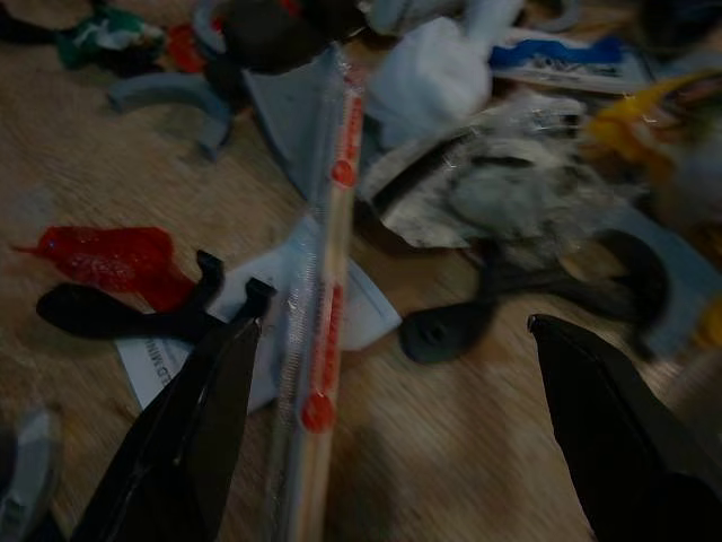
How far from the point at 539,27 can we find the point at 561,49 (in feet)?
0.128

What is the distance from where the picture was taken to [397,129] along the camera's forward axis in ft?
0.582

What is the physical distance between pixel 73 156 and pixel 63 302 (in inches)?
3.53

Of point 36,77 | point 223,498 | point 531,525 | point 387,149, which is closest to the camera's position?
point 223,498

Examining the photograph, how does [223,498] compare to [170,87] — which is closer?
[223,498]

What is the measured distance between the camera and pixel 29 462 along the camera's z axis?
135 millimetres

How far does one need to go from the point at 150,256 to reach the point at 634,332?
186 mm

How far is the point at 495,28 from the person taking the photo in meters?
0.193

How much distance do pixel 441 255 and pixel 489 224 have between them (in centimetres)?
2.9

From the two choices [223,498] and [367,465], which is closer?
[223,498]

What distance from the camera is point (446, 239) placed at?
0.165 metres

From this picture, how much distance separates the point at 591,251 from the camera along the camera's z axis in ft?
0.629

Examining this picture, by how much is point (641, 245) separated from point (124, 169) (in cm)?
22.3

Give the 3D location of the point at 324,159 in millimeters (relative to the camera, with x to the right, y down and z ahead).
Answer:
(-13, -38, 168)

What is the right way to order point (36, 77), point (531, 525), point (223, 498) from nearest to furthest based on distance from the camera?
point (223, 498) < point (531, 525) < point (36, 77)

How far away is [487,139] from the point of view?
6.65 inches

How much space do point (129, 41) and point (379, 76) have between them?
141 mm

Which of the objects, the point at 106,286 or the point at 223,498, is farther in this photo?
the point at 106,286

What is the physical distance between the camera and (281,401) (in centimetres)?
13.8

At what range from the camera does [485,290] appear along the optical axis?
173 millimetres

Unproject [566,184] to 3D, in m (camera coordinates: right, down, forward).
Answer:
(0.073, -0.029, 0.163)

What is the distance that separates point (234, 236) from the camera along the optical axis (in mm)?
192

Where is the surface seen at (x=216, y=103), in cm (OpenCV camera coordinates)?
(-7.0, -7.8, 22.1)
